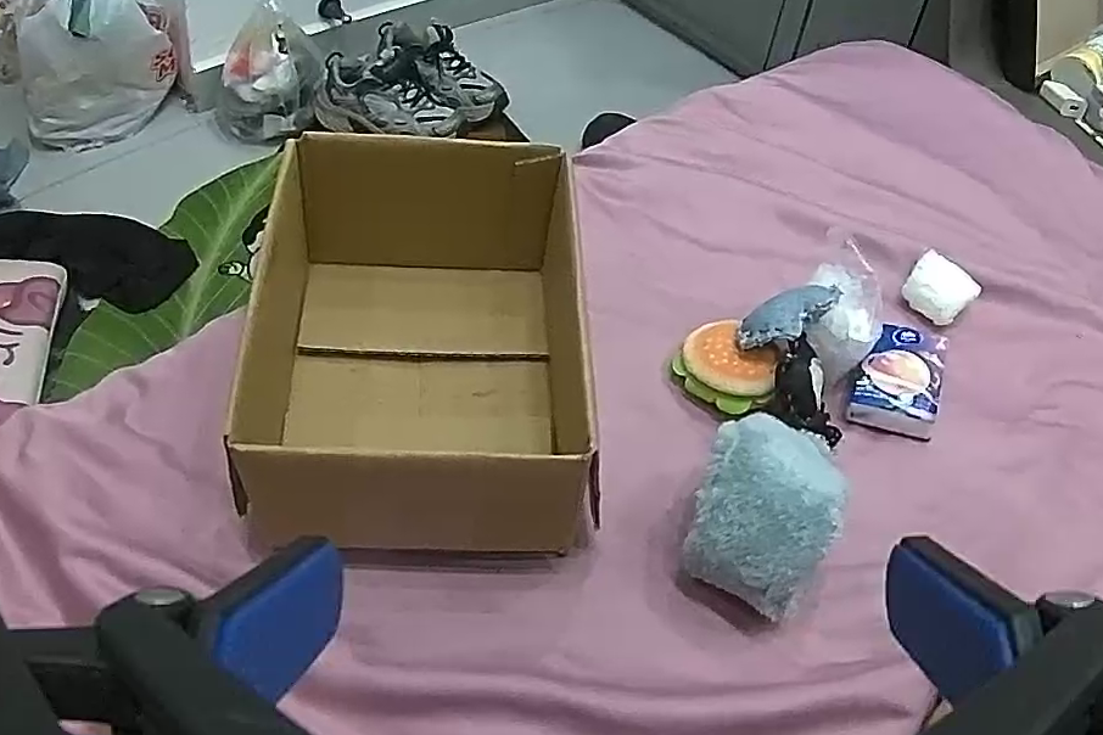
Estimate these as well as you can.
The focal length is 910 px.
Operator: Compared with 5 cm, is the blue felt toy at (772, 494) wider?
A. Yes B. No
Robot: A
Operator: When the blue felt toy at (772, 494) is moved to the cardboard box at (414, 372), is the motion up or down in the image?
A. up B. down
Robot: A
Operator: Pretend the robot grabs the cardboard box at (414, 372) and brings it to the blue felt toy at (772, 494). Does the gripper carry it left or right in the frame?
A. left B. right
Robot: B
